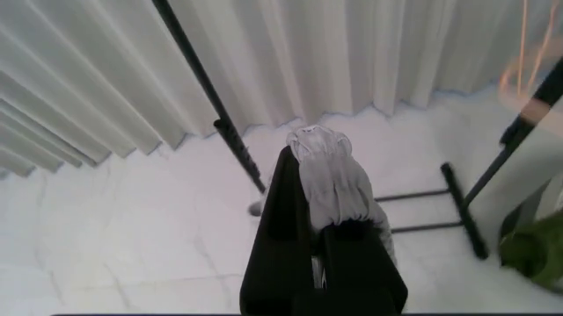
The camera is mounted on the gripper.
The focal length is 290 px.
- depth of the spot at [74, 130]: 153.1 cm.
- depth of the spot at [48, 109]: 140.0 cm.
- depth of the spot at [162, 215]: 144.7 cm.
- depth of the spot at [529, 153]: 121.5 cm.
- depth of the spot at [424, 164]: 128.8 cm.
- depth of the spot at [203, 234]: 134.3 cm.
